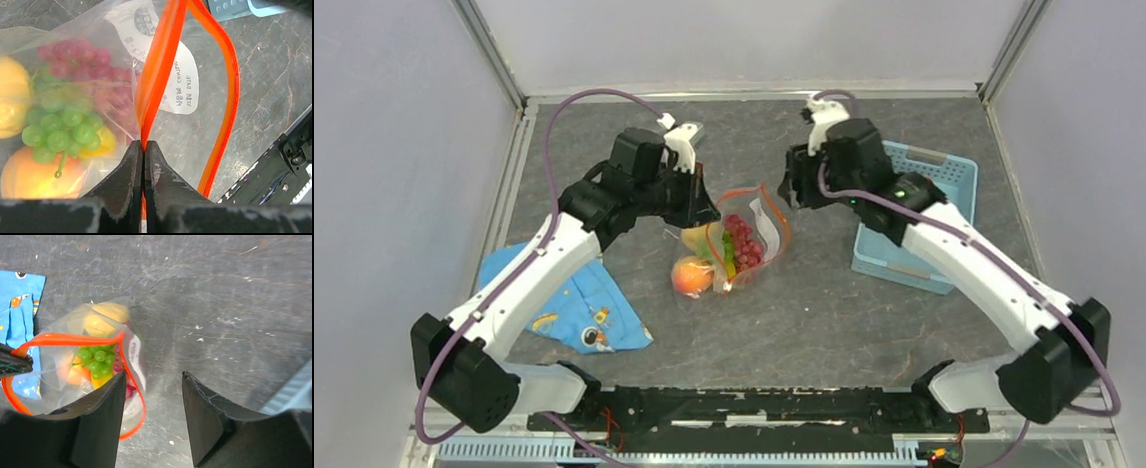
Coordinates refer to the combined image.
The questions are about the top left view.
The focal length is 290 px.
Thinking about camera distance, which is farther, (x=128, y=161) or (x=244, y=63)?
(x=244, y=63)

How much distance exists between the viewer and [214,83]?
43.3 centimetres

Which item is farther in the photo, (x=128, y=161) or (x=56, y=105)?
(x=56, y=105)

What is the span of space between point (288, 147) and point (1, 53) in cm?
46.1

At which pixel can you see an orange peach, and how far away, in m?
(37, 178), 0.258 m

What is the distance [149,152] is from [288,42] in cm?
47.0

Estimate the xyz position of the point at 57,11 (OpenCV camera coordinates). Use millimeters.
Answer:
(-114, -122, 325)

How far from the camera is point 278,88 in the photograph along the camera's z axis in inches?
19.60

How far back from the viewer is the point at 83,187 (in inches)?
10.71

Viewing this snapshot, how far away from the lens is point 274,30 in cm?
48.9

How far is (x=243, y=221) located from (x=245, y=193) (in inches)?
18.48

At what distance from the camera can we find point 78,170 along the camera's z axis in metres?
0.269

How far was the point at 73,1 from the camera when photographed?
0.333 metres

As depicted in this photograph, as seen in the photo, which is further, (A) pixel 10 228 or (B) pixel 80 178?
(B) pixel 80 178

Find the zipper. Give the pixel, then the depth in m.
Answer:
[162,57], 0.131 m

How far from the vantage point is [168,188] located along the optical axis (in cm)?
8.6

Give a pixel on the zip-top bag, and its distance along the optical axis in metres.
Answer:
(93, 28), 0.341 metres

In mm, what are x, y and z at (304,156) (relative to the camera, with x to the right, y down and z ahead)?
(266, 71, 518)

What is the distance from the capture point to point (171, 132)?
402mm

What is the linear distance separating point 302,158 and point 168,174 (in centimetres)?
49.7
